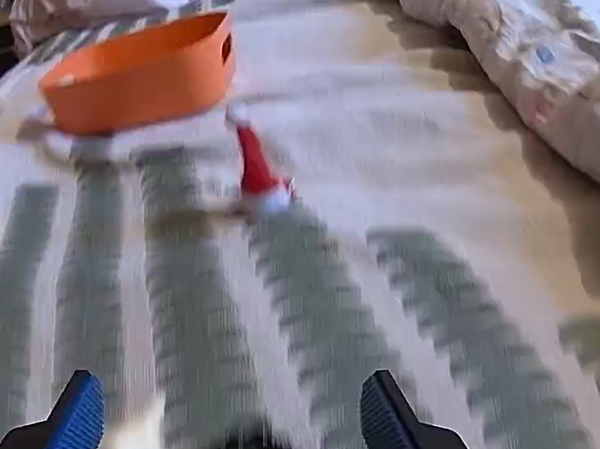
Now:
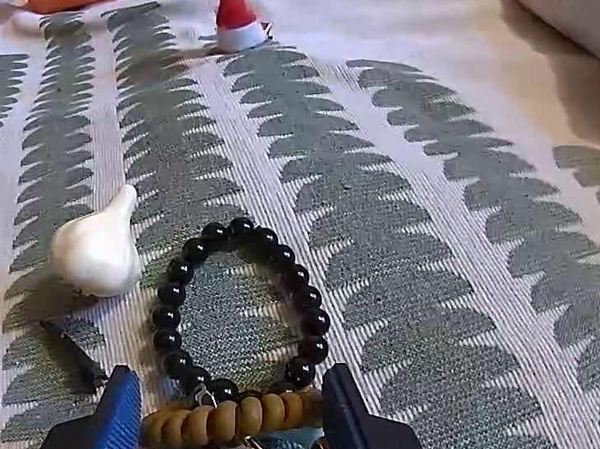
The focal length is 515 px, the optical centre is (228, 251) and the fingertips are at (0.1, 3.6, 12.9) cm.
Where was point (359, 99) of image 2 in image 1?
[376, 281]
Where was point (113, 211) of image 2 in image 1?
[144, 424]
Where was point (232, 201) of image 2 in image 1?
[253, 397]
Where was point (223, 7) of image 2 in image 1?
[247, 174]
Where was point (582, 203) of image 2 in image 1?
[579, 387]
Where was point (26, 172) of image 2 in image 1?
[61, 336]
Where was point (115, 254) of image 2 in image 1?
out of view
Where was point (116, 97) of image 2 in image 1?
[144, 257]
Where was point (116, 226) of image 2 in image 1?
[147, 441]
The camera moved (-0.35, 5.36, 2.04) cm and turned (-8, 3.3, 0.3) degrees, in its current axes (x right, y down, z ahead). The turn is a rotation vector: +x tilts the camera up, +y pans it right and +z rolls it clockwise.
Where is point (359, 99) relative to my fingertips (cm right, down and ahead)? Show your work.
In image 1: (376, 281)
Lens distortion: too large to triangulate
Estimated depth: about 24.2 cm
Right of the camera: about 6.5 cm
Down from the camera: about -7.5 cm
From the fingertips = (right, down, depth) - fingertips = (6.5, -7.5, 24.2) - (0.1, 3.6, 12.9) = (6.4, -11.1, 11.3) cm
If I closed now, would that point be between the fingertips? no
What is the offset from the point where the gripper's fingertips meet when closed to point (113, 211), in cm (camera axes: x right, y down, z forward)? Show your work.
In image 1: (144, 424)
Lens distortion: small
Corrected for the turn = (144, 424) rotated by (8, -3.3, -0.3) degrees = (117, 349)
Shift in y = 349 - 211 = 138 px
Pixels from centre = 349 - 251 = 98 px
Depth = (focal length * move down - pixels from centre * move ahead) / shift = (515 * 5.36 - 98 * 2.04) / 138 = (2760.4 - 199.92) / 138 = 2560.48 / 138 = 18.6 cm
Right of the camera = (x - centre x) * depth / focal length = (113 - 228) * 18.6 / 515 = -4.2 cm
Down from the camera = (y - centre y) * depth / focal length = (211 - 251) * 18.6 / 515 = -1.4 cm
From the fingertips = (right, down, depth) - fingertips = (-4.2, -1.4, 18.6) - (0.1, 3.6, 12.9) = (-4.3, -5.0, 5.7) cm
If I closed now, would that point be between the fingertips? no
